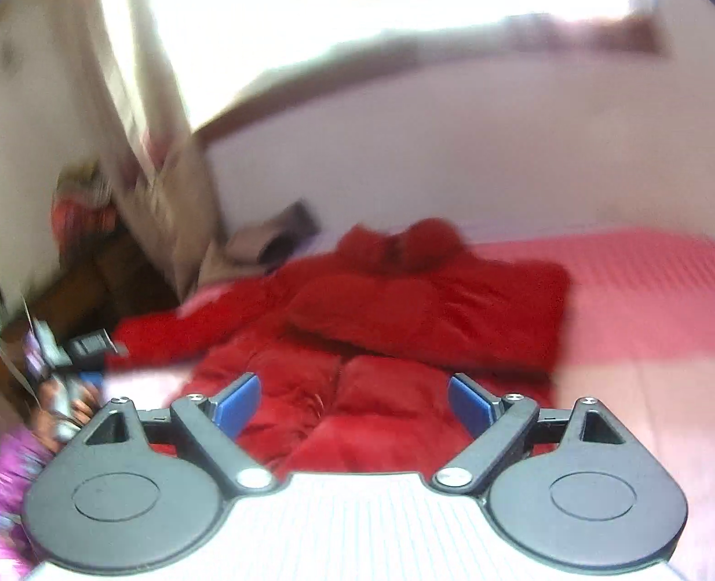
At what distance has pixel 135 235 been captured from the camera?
923 mm

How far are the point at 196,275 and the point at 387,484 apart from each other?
1.073 meters

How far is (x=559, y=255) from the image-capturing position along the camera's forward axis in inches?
19.31

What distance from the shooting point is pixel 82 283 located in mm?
880

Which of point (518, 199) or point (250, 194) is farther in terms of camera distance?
point (250, 194)

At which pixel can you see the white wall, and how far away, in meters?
(450, 153), 0.581 meters

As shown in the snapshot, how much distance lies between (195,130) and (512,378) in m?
0.996

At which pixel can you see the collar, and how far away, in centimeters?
(405, 241), 53.2 centimeters

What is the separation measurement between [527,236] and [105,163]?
1163 millimetres

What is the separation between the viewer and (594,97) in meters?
0.374

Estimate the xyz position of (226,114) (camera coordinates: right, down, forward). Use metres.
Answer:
(-0.343, -0.463, 0.753)

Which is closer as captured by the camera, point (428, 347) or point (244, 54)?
point (428, 347)

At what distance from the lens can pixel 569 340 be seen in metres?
0.351

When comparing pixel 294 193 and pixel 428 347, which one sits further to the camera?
pixel 294 193

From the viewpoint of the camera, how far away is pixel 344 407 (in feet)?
1.036

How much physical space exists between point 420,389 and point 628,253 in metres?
0.437

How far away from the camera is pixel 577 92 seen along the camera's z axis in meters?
0.385

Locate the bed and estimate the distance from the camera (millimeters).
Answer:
(633, 312), 339 millimeters

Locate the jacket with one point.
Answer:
[382,358]

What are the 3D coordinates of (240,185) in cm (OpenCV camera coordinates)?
(-33.2, -29.9, 88.5)

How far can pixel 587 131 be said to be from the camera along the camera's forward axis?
0.413 metres
